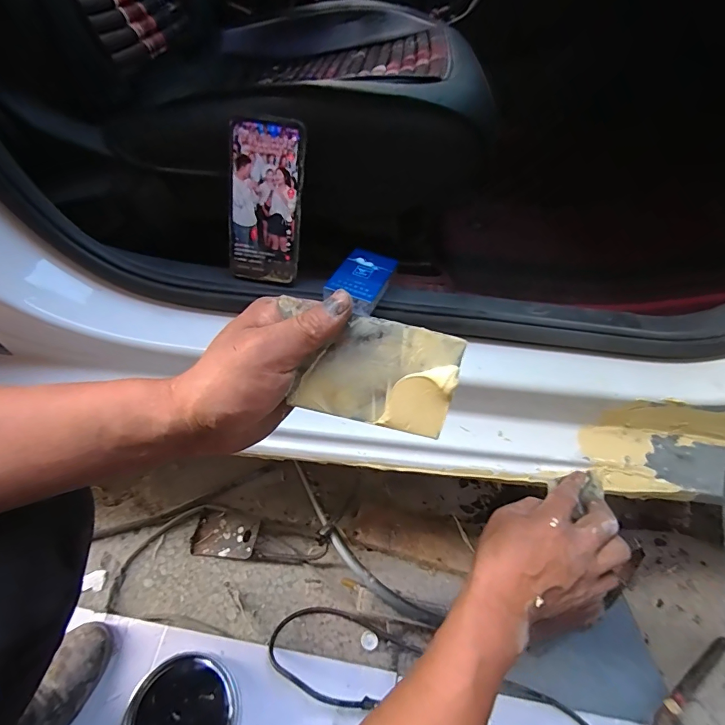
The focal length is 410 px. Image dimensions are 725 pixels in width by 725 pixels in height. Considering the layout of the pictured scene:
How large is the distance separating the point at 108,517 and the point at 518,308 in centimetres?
69.7

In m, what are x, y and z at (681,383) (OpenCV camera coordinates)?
(0.357, 0.023, 0.459)

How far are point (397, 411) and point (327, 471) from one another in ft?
1.568

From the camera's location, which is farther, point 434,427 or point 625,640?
point 625,640

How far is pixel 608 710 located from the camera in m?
0.561

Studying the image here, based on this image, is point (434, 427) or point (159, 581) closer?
point (434, 427)

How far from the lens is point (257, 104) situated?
40.5 centimetres

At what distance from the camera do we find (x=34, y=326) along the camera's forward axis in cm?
42.6

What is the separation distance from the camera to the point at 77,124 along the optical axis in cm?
45.8

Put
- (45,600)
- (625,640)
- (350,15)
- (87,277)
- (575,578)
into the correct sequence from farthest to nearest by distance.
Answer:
1. (350,15)
2. (625,640)
3. (87,277)
4. (575,578)
5. (45,600)

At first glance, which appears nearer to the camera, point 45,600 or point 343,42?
point 45,600

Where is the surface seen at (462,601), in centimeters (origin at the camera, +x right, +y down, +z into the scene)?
(8.9, 21.4, 36.8)

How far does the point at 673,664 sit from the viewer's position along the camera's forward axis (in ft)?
1.994

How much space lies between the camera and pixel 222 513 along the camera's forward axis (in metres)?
0.668

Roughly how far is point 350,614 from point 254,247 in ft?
1.750

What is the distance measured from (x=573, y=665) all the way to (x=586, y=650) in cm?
3.2

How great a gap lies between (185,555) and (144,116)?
607mm

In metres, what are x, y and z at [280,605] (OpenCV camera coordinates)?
(-0.122, 0.362, 0.611)

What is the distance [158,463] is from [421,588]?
0.510 meters

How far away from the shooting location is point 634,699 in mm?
578

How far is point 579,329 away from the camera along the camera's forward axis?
0.463 meters

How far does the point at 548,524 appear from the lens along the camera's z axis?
0.378 m

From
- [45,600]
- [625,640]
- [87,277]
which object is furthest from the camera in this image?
[625,640]
